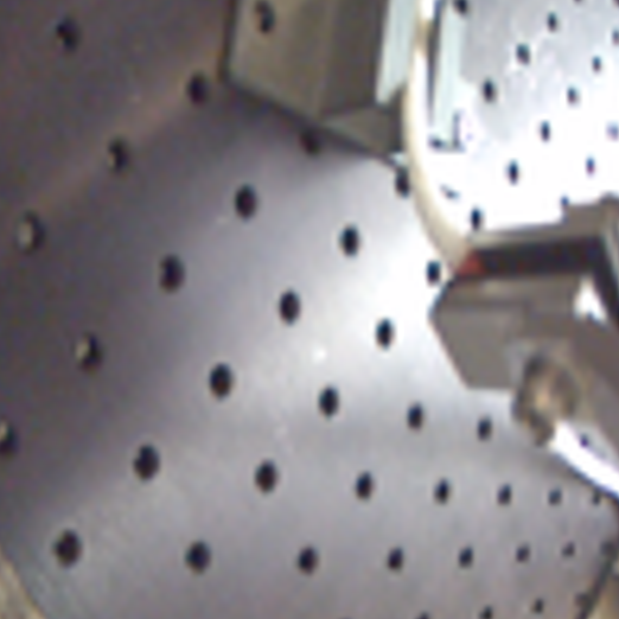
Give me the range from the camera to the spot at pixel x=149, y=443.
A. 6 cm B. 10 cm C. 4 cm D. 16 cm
D. 16 cm
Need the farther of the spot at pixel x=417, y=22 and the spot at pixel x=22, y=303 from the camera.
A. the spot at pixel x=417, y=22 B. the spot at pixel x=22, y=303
A. the spot at pixel x=417, y=22
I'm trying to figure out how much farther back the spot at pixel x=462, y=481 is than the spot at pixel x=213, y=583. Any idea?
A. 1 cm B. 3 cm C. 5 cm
C. 5 cm
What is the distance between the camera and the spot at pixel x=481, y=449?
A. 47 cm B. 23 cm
B. 23 cm
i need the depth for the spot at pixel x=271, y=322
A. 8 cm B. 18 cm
B. 18 cm
